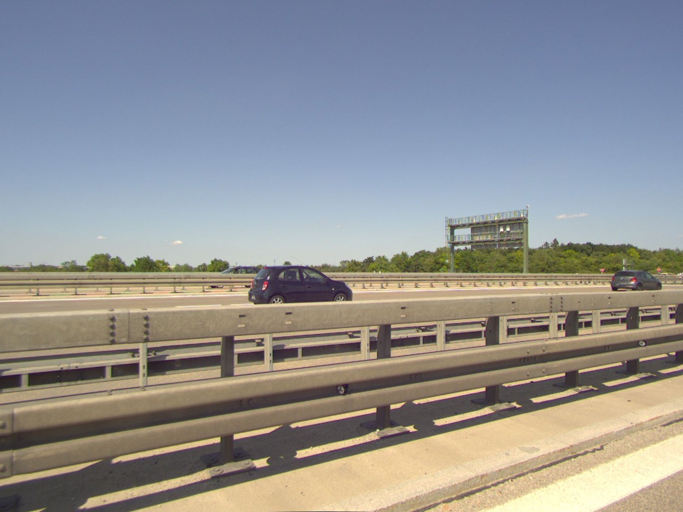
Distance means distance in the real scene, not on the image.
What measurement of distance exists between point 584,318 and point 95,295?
16803 millimetres

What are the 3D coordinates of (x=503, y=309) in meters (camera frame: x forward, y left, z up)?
(4.03, -1.54, -0.49)

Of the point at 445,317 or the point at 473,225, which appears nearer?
the point at 445,317

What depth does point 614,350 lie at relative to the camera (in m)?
4.67

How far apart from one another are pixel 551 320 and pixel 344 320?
579 cm

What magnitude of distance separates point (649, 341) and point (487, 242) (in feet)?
224

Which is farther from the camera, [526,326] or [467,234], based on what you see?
[467,234]

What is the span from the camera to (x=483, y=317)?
4.22m

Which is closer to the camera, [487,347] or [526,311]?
[526,311]

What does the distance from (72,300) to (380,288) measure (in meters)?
14.7

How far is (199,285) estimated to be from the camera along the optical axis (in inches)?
494

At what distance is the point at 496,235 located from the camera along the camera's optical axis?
2638 inches

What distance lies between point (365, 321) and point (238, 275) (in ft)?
36.3

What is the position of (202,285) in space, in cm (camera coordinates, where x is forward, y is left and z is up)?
(1278, 425, -87)

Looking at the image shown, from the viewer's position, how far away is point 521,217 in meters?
63.5

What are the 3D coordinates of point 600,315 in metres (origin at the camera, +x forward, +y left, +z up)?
(8.56, -5.16, -1.14)

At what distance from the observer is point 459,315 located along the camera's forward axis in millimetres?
3718

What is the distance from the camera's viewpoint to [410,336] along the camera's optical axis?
6.16 meters

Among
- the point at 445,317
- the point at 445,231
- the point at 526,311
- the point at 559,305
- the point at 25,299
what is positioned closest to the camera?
the point at 445,317

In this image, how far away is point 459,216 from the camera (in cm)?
7334

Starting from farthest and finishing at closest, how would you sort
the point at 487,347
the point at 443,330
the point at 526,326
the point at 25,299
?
the point at 25,299 > the point at 487,347 > the point at 526,326 > the point at 443,330

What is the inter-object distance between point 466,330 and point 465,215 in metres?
69.1

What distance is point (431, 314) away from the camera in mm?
3560
